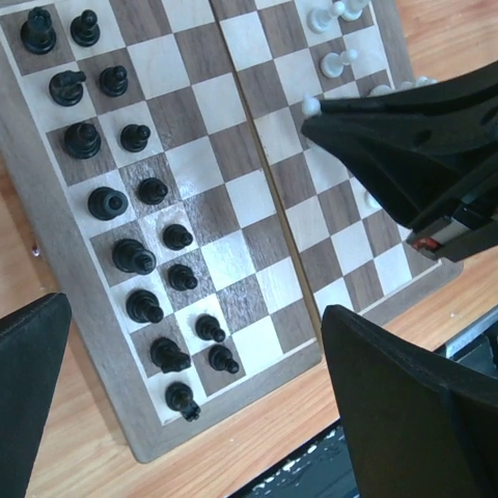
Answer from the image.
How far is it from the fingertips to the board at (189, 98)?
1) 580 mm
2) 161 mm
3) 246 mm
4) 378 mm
2
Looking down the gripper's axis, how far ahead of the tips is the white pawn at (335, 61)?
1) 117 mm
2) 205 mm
2
